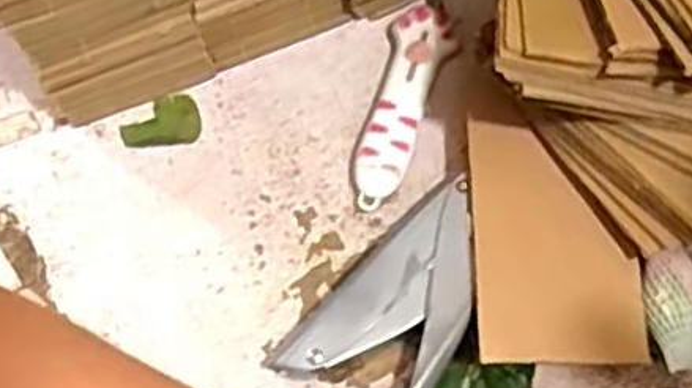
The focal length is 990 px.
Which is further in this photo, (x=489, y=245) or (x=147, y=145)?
(x=147, y=145)

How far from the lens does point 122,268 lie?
507 mm

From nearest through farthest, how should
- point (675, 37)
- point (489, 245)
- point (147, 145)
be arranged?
point (675, 37), point (489, 245), point (147, 145)

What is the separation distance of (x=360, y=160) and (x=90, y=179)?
144 mm

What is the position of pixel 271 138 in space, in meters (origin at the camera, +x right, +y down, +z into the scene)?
(-0.040, -0.030, 0.533)

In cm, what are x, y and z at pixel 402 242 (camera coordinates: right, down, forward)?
(2.8, 2.3, 48.3)

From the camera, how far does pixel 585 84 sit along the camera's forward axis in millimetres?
433

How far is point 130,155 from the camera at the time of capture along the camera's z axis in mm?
532

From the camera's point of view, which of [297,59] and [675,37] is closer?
[675,37]

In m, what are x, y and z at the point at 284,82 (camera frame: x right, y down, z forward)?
(-0.034, -0.061, 0.545)

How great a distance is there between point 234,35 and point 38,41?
0.339 ft

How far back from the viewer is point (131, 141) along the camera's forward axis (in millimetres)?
535

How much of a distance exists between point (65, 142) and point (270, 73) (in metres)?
0.116

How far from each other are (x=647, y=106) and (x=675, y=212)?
5.2 centimetres

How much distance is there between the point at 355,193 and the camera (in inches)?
20.11

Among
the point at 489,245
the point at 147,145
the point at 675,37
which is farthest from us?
the point at 147,145

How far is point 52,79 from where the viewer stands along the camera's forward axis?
0.494 metres

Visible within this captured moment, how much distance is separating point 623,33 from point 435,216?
0.127 metres

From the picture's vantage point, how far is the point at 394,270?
1.563 ft

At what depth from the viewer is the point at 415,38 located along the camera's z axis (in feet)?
1.739

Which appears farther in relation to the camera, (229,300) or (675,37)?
(229,300)

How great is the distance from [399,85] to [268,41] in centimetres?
7.7

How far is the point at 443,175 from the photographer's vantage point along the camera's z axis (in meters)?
0.524
